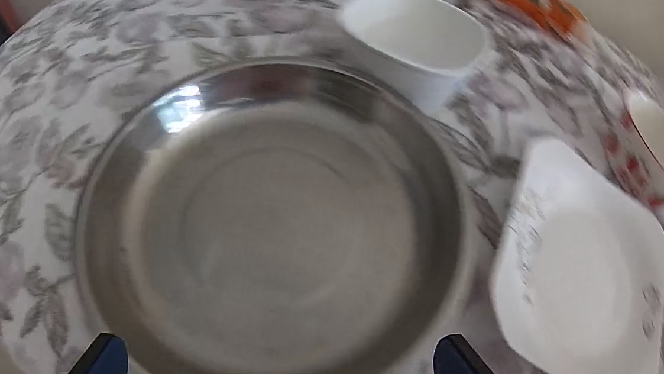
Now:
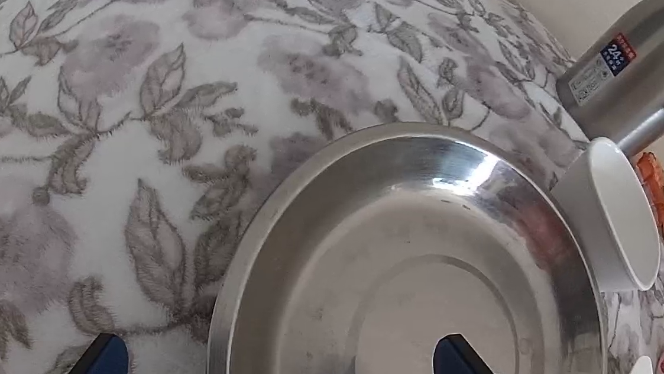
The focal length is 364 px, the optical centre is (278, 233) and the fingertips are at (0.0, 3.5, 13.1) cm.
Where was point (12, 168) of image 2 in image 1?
out of view
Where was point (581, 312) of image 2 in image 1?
[412, 136]
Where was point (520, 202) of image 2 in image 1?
[279, 81]
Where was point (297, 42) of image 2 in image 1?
[118, 77]
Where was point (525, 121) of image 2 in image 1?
[318, 23]
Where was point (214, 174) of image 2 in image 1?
[83, 179]
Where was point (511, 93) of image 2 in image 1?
[299, 11]
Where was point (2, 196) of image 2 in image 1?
out of view
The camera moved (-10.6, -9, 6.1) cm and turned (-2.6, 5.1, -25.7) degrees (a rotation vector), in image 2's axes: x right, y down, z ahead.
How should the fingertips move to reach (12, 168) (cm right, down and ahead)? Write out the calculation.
Match in image 1: out of view, so can't triangulate
Depth by eye ≈ 15.1 cm
Right of the camera ≈ -13.9 cm
Down from the camera ≈ -3.4 cm
Offset = (right, down, depth) - fingertips = (-13.9, -3.4, 15.1) - (0.0, 3.5, 13.1) = (-13.9, -6.9, 2.0) cm
Is that point where the fingertips would close? no
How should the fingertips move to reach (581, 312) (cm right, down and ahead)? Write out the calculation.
Match in image 1: (412, 136)
Lens distortion: too large to triangulate
Depth by eye ≈ 16.6 cm
Right of the camera ≈ 19.2 cm
Down from the camera ≈ 5.0 cm
Offset = (right, down, depth) - fingertips = (19.2, 5.0, 16.6) - (0.0, 3.5, 13.1) = (19.2, 1.5, 3.5) cm
Is that point where the fingertips would close? no
